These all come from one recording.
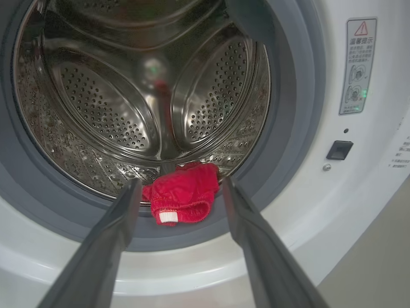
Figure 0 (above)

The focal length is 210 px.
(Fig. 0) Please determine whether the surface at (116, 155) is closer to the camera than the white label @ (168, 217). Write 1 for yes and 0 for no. 0
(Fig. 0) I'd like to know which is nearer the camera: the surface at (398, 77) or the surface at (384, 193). the surface at (398, 77)
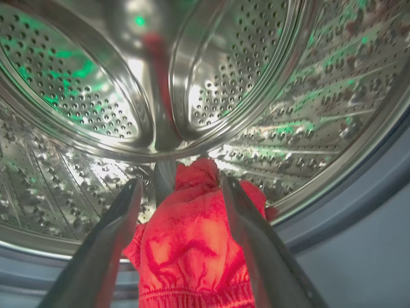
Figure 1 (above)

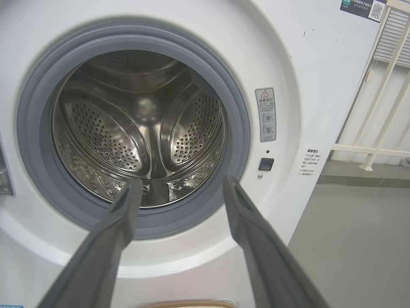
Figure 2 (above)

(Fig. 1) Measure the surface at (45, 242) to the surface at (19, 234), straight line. 1 in
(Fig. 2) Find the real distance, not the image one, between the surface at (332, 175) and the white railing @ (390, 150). 21 in
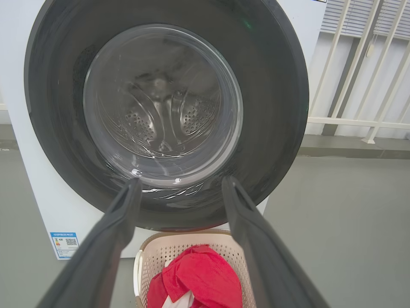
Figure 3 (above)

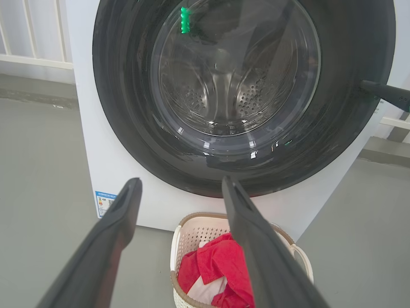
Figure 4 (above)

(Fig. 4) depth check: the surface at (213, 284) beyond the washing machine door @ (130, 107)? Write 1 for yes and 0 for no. 1
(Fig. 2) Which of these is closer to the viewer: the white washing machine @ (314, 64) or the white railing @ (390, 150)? the white washing machine
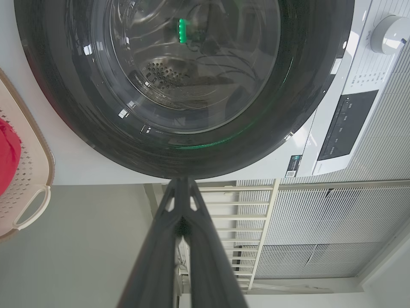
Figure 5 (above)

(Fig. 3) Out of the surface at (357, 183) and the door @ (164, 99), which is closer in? the door @ (164, 99)
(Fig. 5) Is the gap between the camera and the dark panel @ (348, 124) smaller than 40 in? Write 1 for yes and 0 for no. 1
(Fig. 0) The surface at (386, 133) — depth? 9 in
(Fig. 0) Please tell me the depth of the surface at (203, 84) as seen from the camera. 21 in
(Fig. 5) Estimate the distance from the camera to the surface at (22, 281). 20 in
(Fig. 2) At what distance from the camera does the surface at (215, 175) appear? 15 in
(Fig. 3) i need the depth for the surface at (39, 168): 18 in
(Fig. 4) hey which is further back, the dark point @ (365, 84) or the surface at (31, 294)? the surface at (31, 294)
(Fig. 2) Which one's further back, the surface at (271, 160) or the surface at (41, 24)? the surface at (271, 160)
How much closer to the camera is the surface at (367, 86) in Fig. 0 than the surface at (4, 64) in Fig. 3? 5 in
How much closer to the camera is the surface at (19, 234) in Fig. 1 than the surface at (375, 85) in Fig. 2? 51 in
